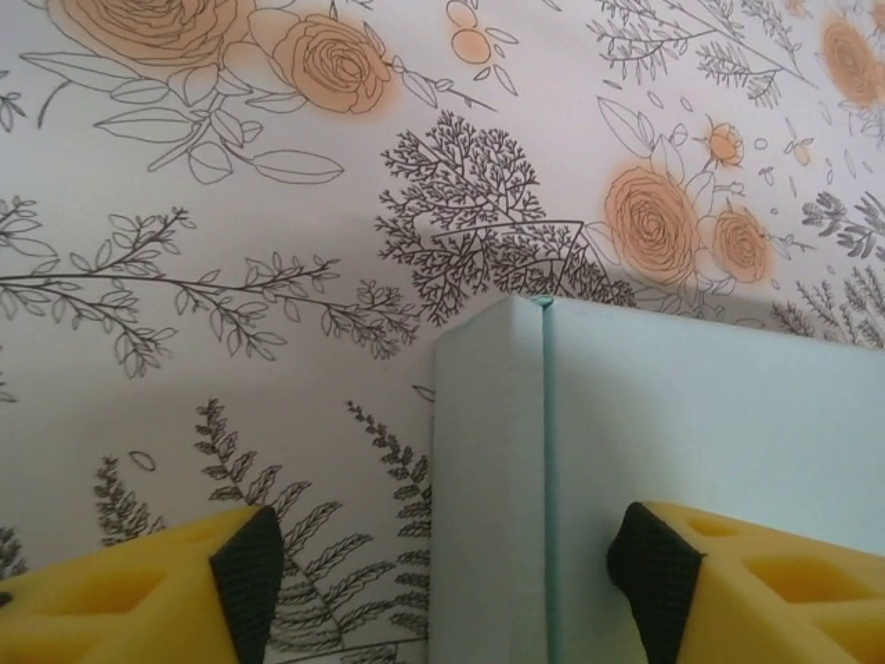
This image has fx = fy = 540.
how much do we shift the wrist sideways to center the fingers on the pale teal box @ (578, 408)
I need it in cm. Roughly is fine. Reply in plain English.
Probably 2 cm right.

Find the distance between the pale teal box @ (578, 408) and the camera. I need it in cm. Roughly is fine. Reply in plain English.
Approximately 10 cm.

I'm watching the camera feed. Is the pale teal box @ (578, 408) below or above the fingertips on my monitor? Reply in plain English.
In the picture, the pale teal box @ (578, 408) is above the fingertips.

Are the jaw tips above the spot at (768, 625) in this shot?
Yes.

